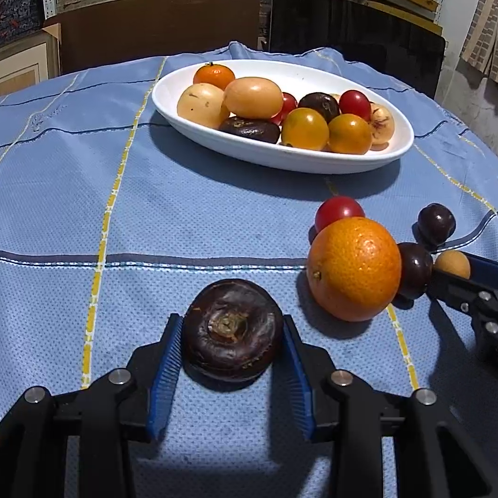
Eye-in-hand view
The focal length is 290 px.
Going straight from the blue checked cloth seen at <40, 253> to the dark fruit seen at <233, 327> covers 5.1 inches.
The estimated depth of the red fruit seen at <340, 206> from the camera is 5.8 inches.
The dark fruit seen at <233, 327> measures 1.6 inches across.
